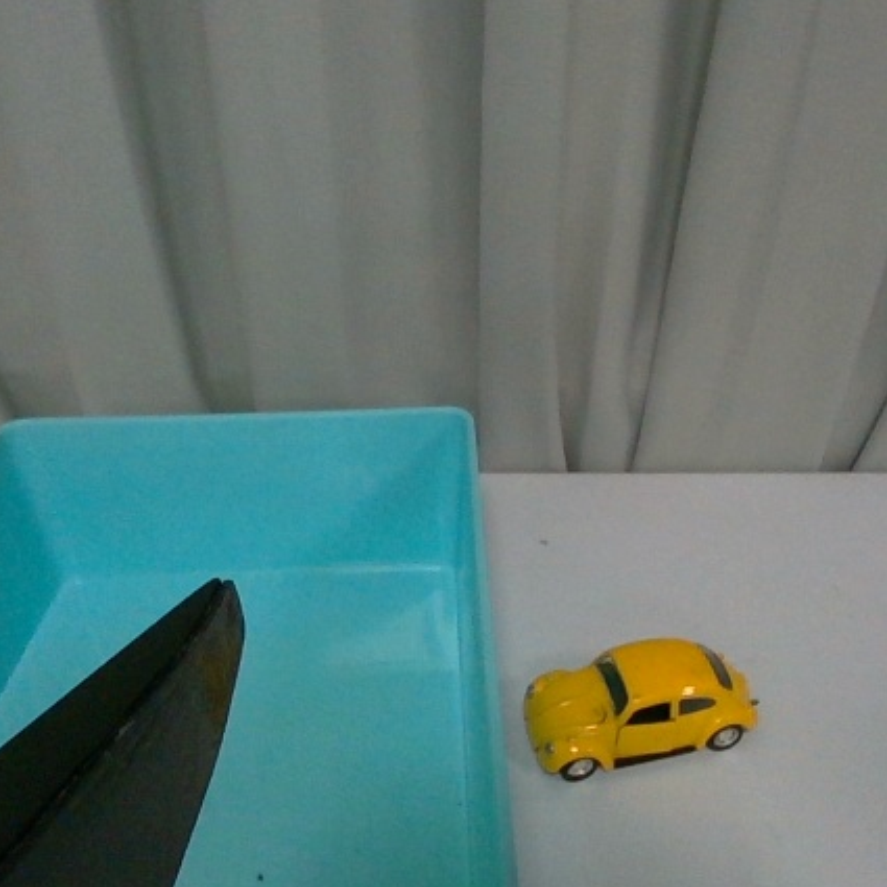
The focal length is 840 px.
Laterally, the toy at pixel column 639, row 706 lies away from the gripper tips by 2.2 in to the right.
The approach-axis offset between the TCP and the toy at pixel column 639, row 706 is 6.7 in.
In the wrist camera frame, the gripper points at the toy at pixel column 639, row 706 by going down.
